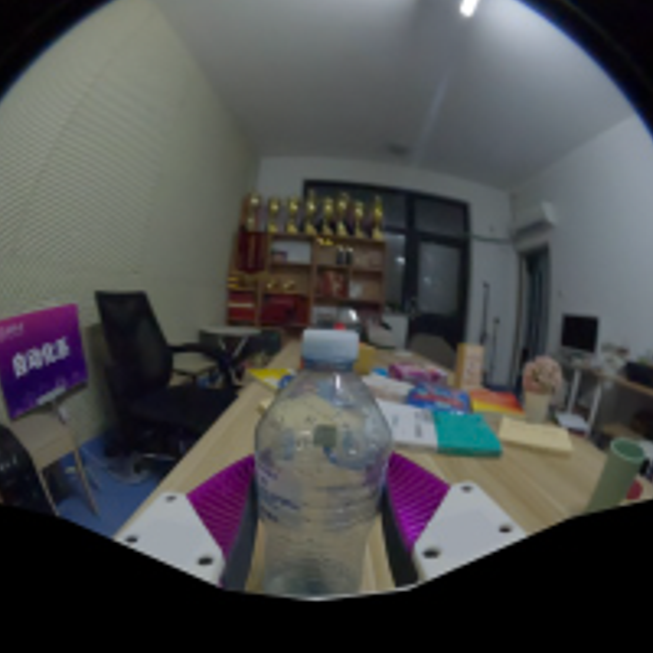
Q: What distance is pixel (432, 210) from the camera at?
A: 3.55 m.
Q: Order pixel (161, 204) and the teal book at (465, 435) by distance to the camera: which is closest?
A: The teal book at (465, 435).
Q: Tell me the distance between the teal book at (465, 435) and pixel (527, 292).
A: 4.06 m.
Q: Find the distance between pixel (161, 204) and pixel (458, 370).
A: 2.08 m.
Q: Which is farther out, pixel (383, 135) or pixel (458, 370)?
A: Pixel (383, 135).
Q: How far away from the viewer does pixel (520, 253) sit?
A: 3.37 m.
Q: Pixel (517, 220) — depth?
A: 3.07 m.
